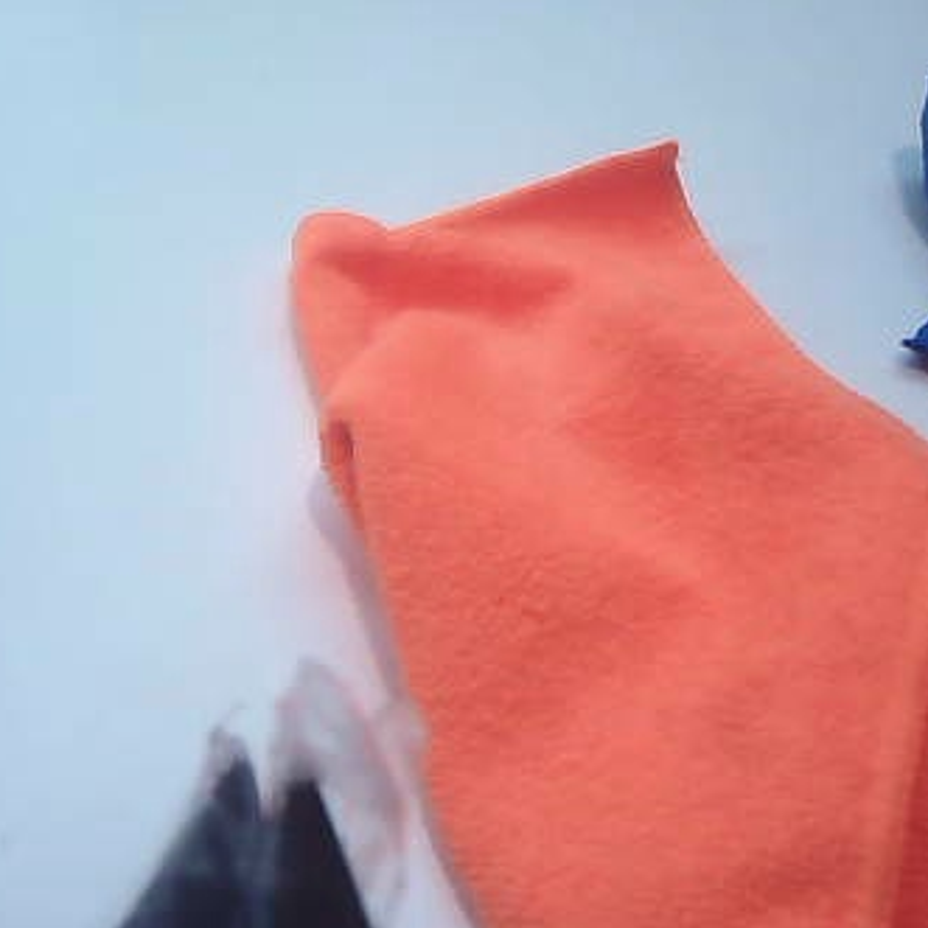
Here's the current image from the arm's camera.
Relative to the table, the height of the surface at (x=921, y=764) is 35 mm.
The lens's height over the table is 208 mm.
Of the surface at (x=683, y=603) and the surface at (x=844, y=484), the surface at (x=683, y=603) is lower.
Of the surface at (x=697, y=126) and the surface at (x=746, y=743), the surface at (x=746, y=743) is higher.
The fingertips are 120 mm off the table.
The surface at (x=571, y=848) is 20 mm above the table.
